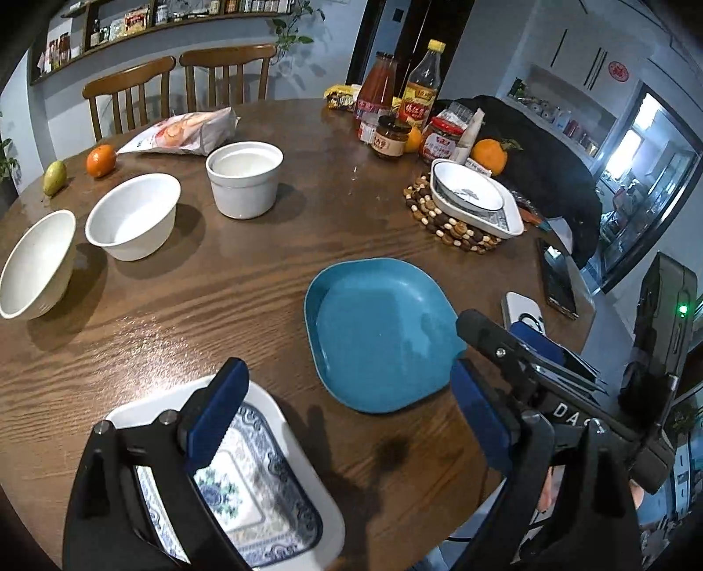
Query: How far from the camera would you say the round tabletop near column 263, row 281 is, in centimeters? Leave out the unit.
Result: 23.4
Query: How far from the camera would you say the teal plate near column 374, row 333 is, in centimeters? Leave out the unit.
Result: 22.3
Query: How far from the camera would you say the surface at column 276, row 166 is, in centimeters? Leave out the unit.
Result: 24.0
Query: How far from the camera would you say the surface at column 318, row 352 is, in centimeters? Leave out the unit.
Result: 19.1
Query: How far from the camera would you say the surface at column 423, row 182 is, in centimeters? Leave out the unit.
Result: 35.1
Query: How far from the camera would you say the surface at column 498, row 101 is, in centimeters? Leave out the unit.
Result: 64.5
